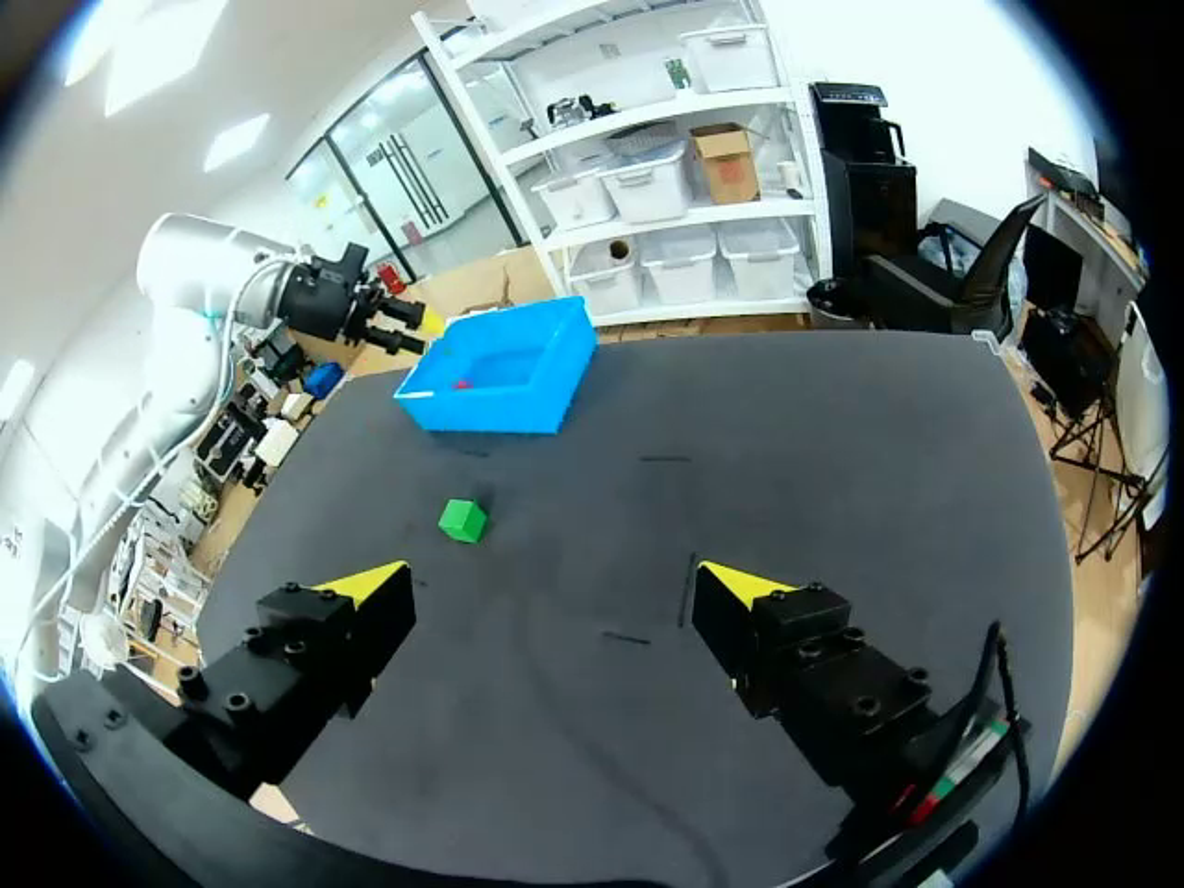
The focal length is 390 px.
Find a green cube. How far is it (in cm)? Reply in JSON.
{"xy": [463, 522], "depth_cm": 34.4}
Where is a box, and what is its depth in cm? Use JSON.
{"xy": [502, 396], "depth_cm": 38.9}
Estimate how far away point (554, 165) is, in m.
1.588
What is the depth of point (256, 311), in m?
0.284
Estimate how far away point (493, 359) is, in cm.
57.6
